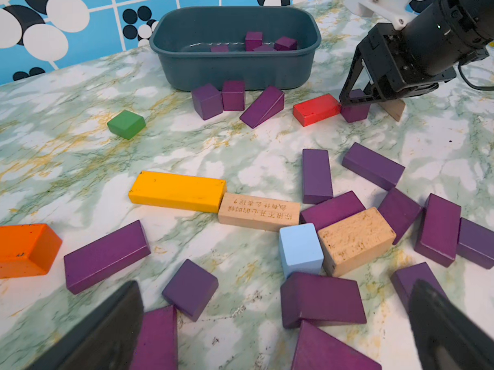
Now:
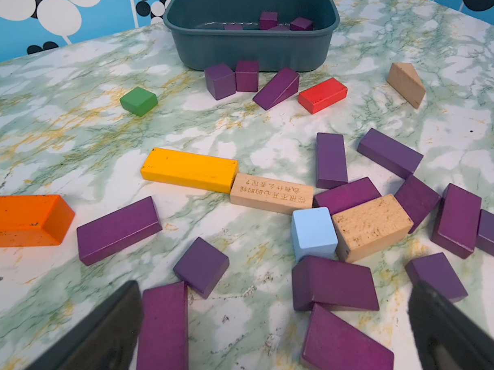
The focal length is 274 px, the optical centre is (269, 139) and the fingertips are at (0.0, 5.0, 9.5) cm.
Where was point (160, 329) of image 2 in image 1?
[150, 355]
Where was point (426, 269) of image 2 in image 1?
[409, 279]
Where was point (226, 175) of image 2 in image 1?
[214, 195]
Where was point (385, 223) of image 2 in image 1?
[369, 236]
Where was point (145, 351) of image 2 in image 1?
out of view
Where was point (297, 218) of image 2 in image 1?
[284, 235]
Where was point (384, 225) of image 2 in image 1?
[367, 238]
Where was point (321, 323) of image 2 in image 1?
[309, 339]
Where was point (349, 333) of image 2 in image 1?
[337, 348]
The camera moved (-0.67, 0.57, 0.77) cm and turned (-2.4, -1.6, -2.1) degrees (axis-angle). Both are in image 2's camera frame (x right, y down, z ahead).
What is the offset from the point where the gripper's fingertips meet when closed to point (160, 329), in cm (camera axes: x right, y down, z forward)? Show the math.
Same point in image 1: (150, 355)
Lens distortion: small
Without the rotation = (150, 355) rotated by (2.4, 1.6, 2.1) degrees = (155, 330)
Shift in x = 155 - 160 = -5 px, too small to triangulate
Estimated depth ≈ 17.9 cm
Right of the camera ≈ -7.2 cm
Down from the camera ≈ 11.7 cm
From the fingertips = (right, down, depth) - fingertips = (-7.2, 11.7, 17.9) - (0.0, 5.0, 9.5) = (-7.2, 6.7, 8.4) cm
Is that point where the fingertips would close? no
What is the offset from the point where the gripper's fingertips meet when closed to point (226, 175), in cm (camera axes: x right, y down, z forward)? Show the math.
Same point in image 1: (214, 195)
Lens distortion: small
Without the rotation = (214, 195) rotated by (2.4, 1.6, 2.1) degrees = (221, 181)
Shift in y = 181 - 175 = 6 px, too small to triangulate
Estimated depth ≈ 26.4 cm
Right of the camera ≈ -4.2 cm
Down from the camera ≈ 3.2 cm
From the fingertips = (right, down, depth) - fingertips = (-4.2, 3.2, 26.4) - (0.0, 5.0, 9.5) = (-4.2, -1.8, 16.9) cm
Is that point where the fingertips would close? no
